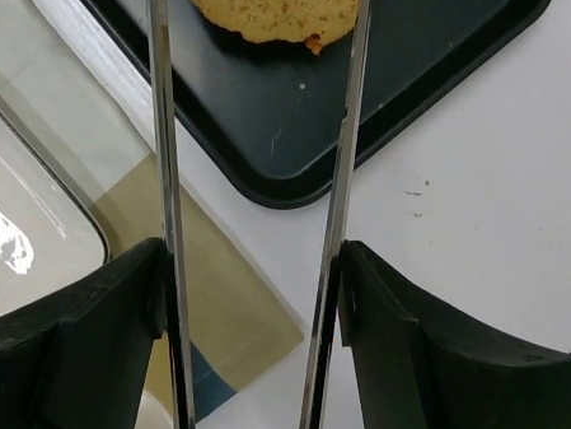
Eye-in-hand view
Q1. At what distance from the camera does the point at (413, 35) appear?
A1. 31.2 cm.

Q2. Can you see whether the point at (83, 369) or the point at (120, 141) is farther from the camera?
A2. The point at (120, 141).

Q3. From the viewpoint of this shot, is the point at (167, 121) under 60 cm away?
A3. Yes.

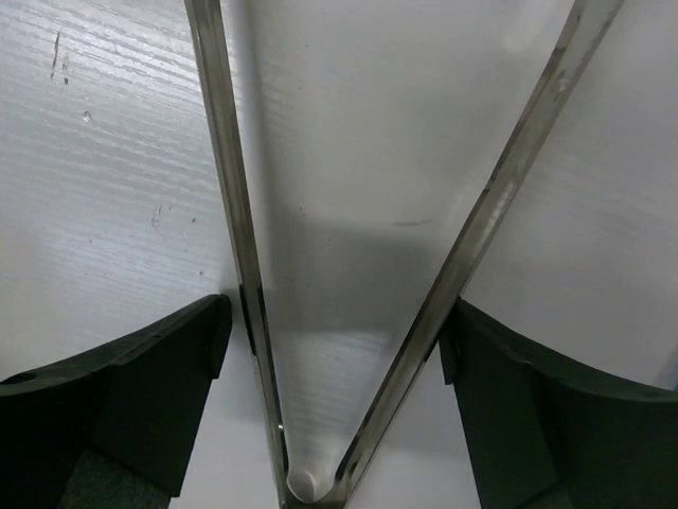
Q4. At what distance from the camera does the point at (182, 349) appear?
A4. 11.5 cm.

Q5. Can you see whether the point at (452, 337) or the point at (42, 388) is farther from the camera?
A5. The point at (452, 337).

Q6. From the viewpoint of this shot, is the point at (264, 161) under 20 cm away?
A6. Yes.

